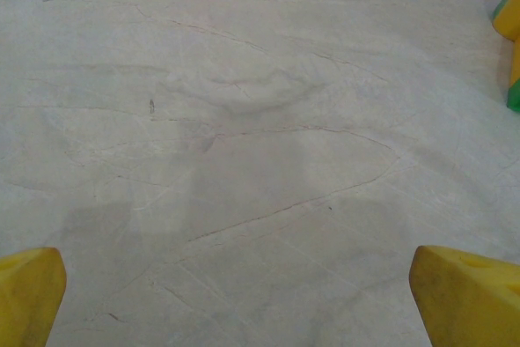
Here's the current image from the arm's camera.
axial distance tip to the block located at (516, 72) (centimeters): 15
in-plane offset from the gripper's centerline to the block located at (516, 72) (centimeters; positive means right and up): (+18, +1)
